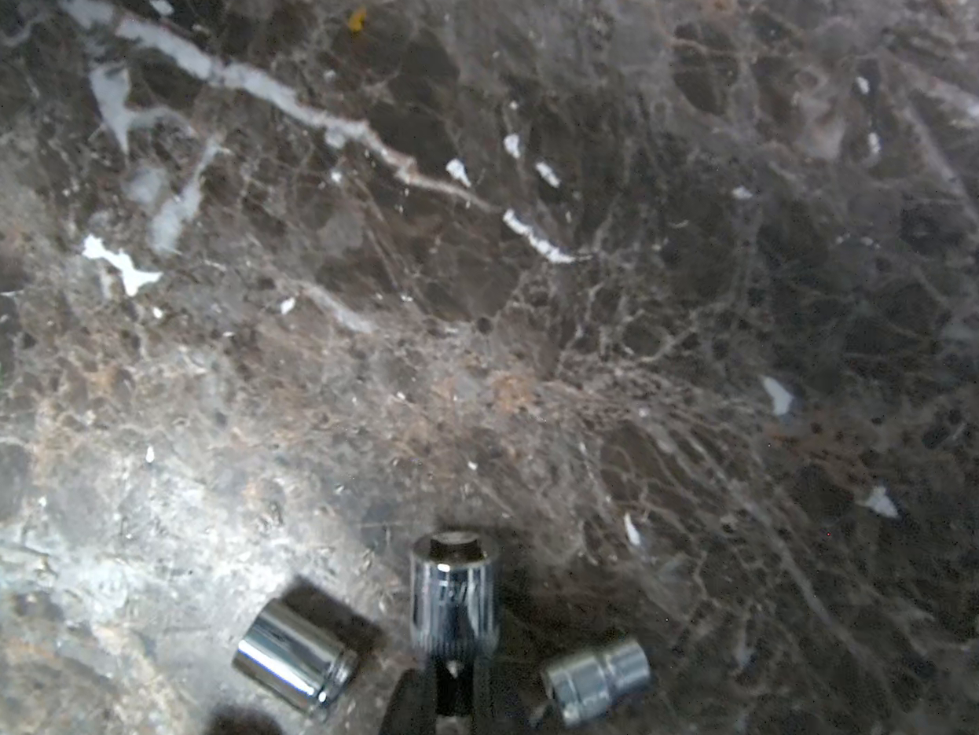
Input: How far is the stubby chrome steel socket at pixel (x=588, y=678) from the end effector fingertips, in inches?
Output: roughly 1.1 inches
